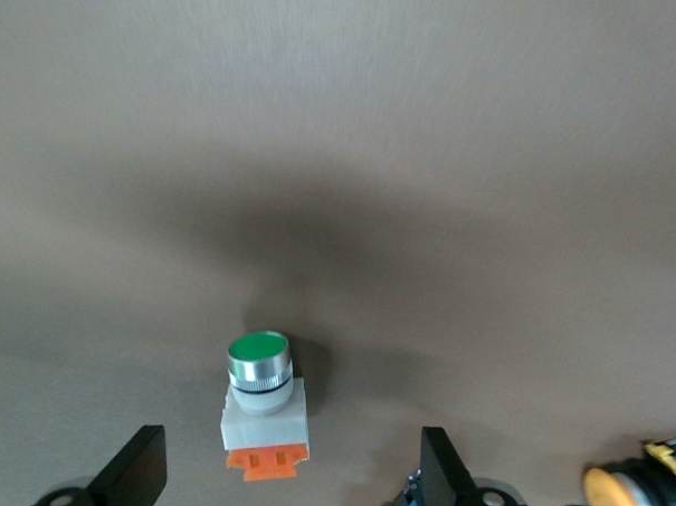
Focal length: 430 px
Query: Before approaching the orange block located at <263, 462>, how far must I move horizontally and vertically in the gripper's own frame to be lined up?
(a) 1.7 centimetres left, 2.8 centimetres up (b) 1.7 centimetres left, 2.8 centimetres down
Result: (b)
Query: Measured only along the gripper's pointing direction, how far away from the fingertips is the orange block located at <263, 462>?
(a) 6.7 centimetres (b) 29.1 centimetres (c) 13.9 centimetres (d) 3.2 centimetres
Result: (d)
